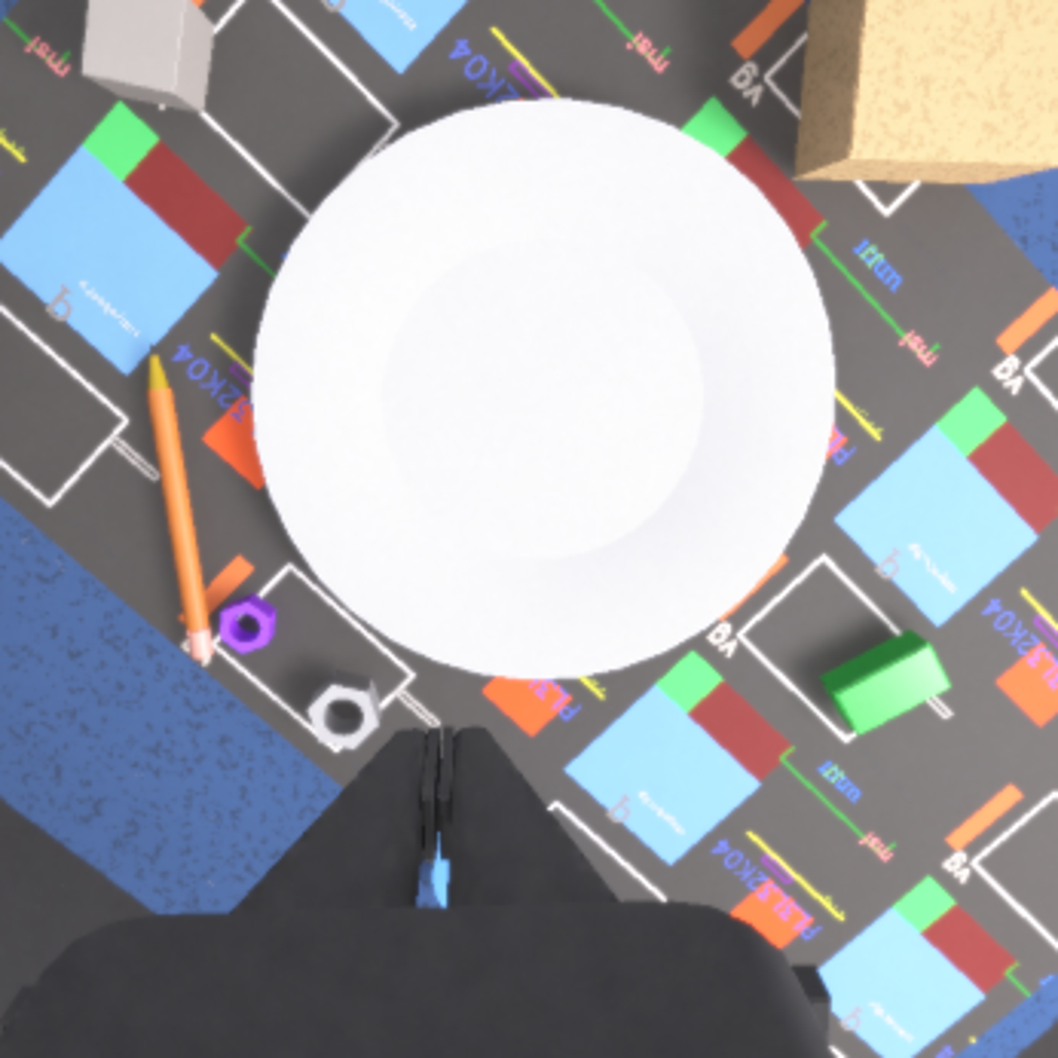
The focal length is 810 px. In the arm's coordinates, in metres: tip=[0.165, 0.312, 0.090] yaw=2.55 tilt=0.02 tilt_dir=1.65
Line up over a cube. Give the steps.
Cube: pixel (148, 44)
Where the gripper would land: (454, 542)
Offset right in the image ~ -0.096 m
Offset up in the image ~ 0.182 m
Image right, in the arm's axes = (cos(yaw), sin(yaw)) = (cos(2.55), sin(2.55)) = (-0.830, 0.558)
Image up, in the arm's axes = (-sin(yaw), cos(yaw)) = (-0.558, -0.830)
Move = offset right * image right + offset up * image up = -0.096 * (-0.830, 0.558) + 0.182 * (-0.558, -0.830) = (-0.022, -0.205) m
Target = tip + move = (0.165, 0.312) + (-0.022, -0.205) = (0.143, 0.107) m
Length of the move = sqrt((-0.022)**2 + (-0.205)**2) = 0.206 m
Lined up before moving (within 0.02 m)? 0.206 >= 0.02, so no
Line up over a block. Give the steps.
Block: pixel (885, 680)
Where the gripper would land: (454, 542)
Offset right in the image ~ 0.174 m
Offset up in the image ~ -0.059 m
Image right, in the arm's axes = (cos(yaw), sin(yaw)) = (cos(2.55), sin(2.55)) = (-0.830, 0.558)
Image up, in the arm's axes = (-sin(yaw), cos(yaw)) = (-0.558, -0.830)
Move = offset right * image right + offset up * image up = 0.174 * (-0.830, 0.558) + (-0.059) * (-0.558, -0.830) = (-0.111, 0.146) m
Target = tip + move = (0.165, 0.312) + (-0.111, 0.146) = (0.054, 0.458) m
Length of the move = sqrt((-0.111)**2 + 0.146**2) = 0.183 m
Lined up before moving (within 0.02 m)? 0.183 >= 0.02, so no
